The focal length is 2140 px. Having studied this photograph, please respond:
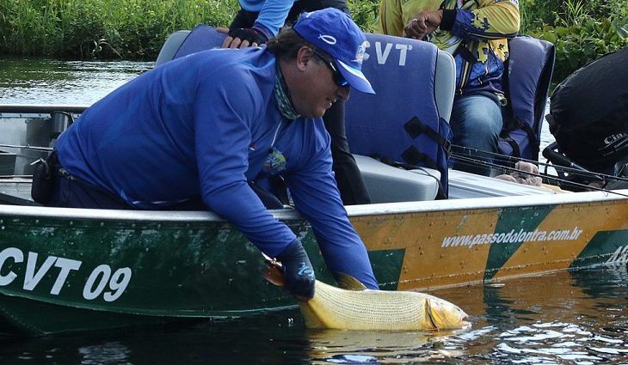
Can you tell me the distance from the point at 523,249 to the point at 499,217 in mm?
658

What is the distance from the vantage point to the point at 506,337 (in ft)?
29.9

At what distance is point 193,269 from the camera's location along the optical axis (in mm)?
8299

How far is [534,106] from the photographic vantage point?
13223mm

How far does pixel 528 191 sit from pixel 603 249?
0.72 m

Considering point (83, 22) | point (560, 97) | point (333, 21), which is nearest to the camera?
point (333, 21)

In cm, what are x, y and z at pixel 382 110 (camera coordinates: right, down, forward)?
(35, -37, 1083)

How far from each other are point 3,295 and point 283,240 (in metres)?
1.01

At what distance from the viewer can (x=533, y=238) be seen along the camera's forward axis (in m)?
10.7

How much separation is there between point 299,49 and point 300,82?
0.40ft

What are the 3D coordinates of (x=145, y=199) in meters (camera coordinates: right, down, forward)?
(-0.64, 0.07, 8.10)

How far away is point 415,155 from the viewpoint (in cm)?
1064

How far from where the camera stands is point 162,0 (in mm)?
32002

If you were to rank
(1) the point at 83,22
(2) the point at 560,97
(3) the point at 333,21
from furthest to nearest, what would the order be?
1. (1) the point at 83,22
2. (2) the point at 560,97
3. (3) the point at 333,21

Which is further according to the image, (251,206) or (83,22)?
(83,22)

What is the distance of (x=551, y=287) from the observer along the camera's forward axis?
1089 cm

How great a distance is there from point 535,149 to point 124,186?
560 centimetres

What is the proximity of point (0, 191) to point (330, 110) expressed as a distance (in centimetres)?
163

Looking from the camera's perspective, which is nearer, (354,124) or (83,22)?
(354,124)

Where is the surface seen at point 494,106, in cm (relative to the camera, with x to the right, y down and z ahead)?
(104, -44, 1239)

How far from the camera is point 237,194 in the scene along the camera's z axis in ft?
24.7

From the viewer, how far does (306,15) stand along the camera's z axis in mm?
7539

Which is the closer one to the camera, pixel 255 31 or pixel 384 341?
pixel 384 341
